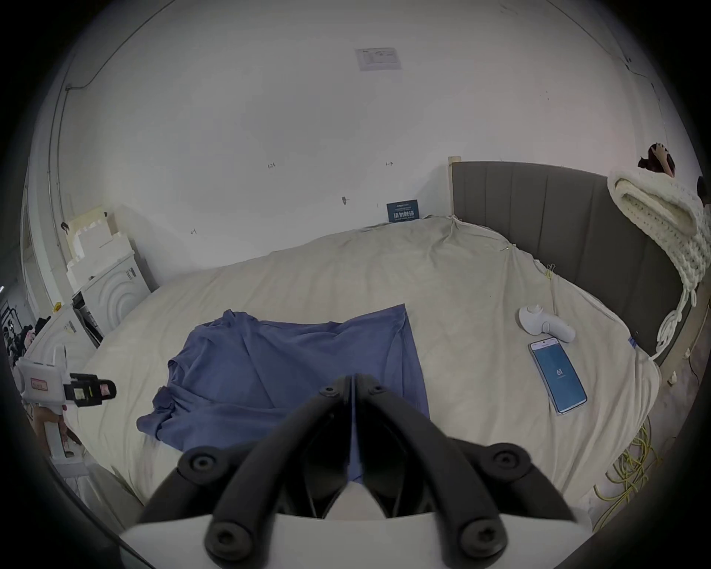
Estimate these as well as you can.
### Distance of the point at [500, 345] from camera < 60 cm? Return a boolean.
true

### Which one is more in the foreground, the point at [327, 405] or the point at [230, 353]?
the point at [327, 405]

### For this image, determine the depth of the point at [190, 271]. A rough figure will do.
119 cm

